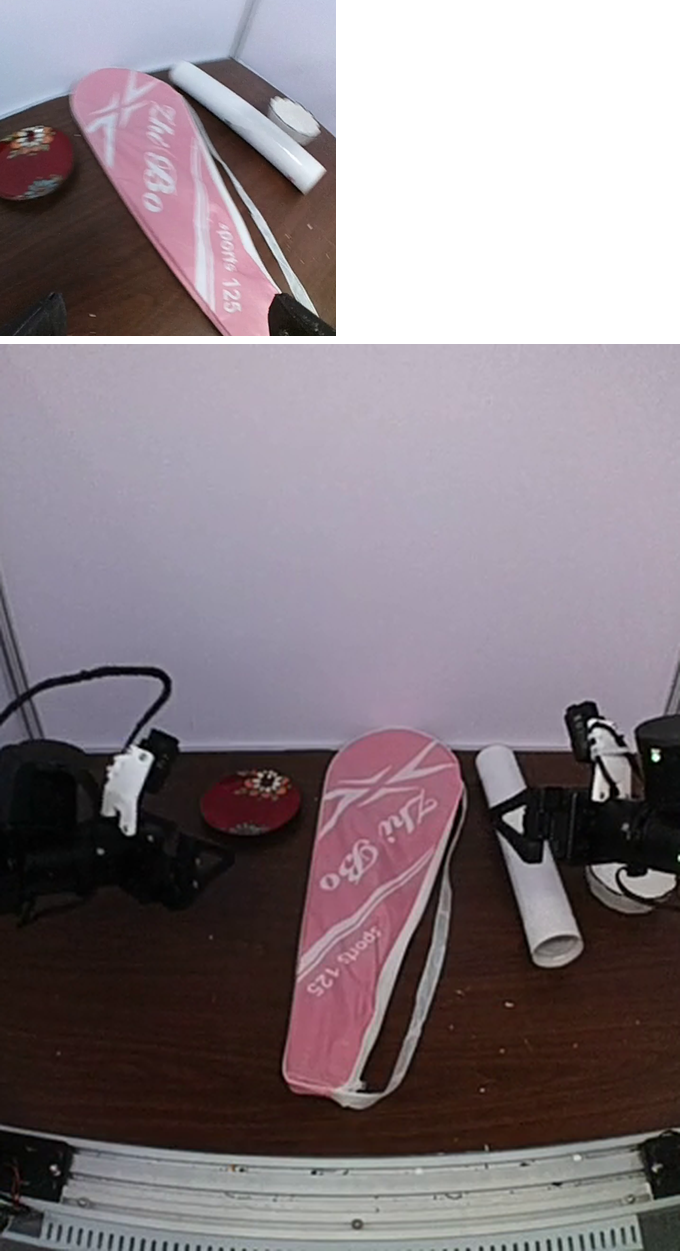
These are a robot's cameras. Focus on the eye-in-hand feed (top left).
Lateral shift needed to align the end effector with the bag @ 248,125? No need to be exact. 16 centimeters right
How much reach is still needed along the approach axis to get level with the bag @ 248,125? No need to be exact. 41 centimeters
